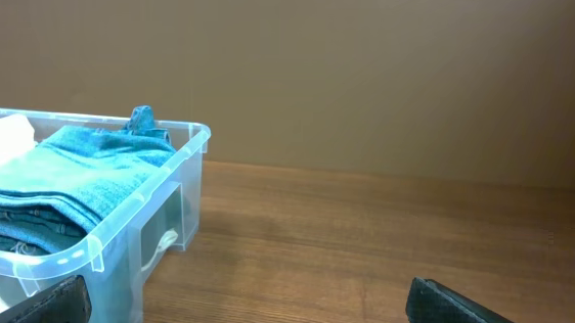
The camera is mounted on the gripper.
The along-axis distance from the fingertips to the blue cloth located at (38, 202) works out to 0.14 metres.
For alignment with the blue cloth, the direction of travel is left.
